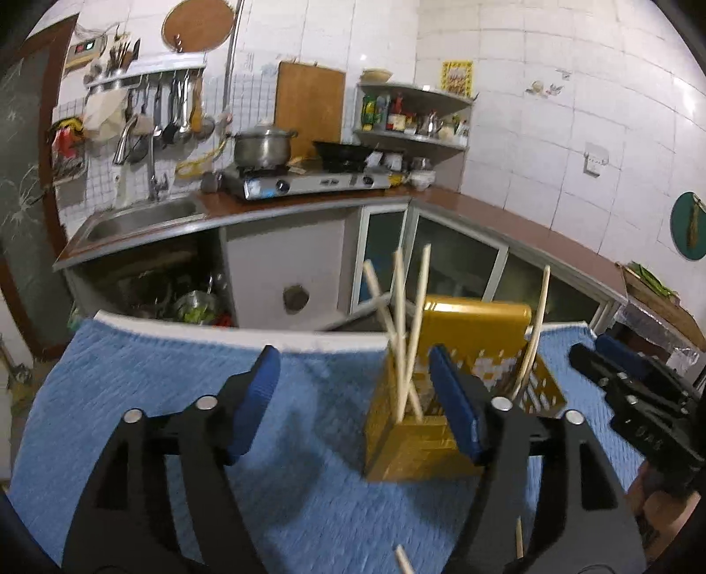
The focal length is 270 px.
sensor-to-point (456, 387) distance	8.3 cm.
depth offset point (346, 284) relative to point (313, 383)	104.3 cm.
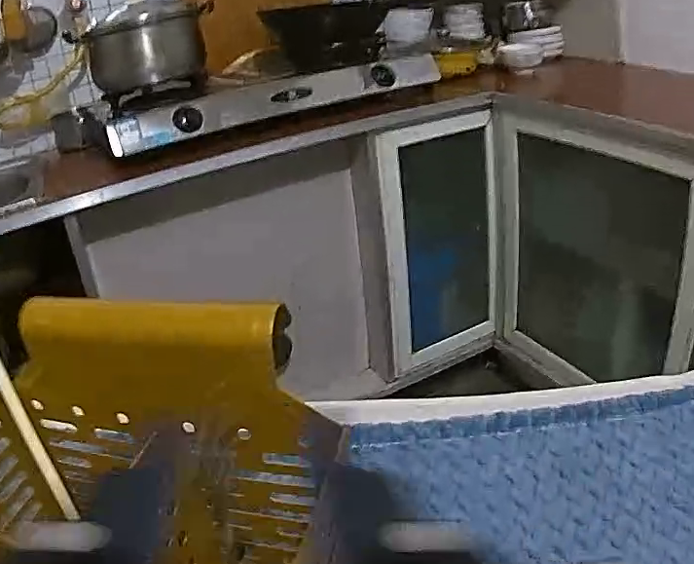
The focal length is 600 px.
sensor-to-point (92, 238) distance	97.8 cm.
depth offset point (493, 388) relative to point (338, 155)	30.3 cm.
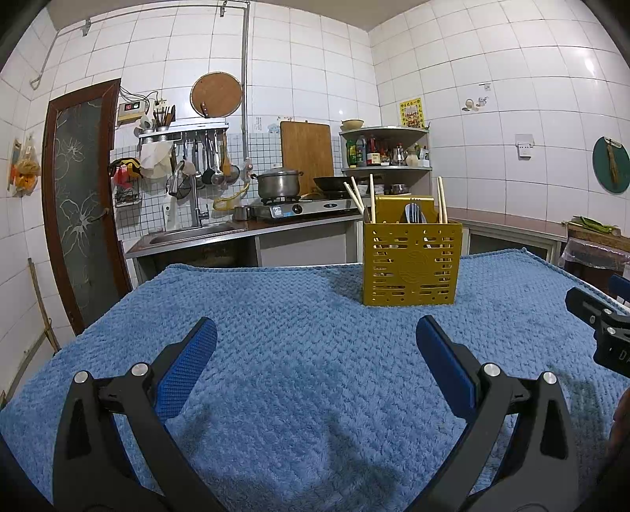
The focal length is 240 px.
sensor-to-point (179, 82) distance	114.9 cm.
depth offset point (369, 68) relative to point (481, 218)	78.9 cm.
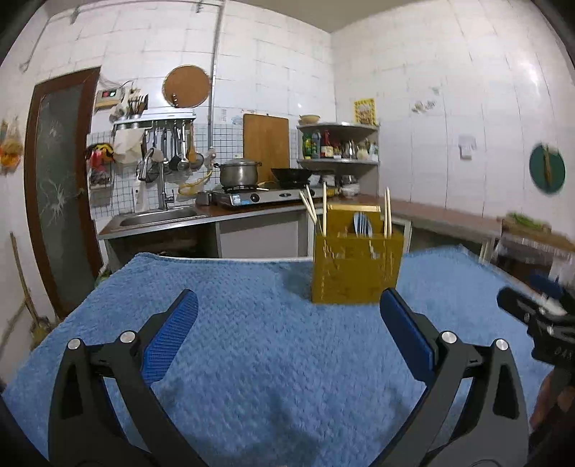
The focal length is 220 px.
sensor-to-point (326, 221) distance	40.5 cm.
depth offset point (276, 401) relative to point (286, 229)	-121.9 cm.
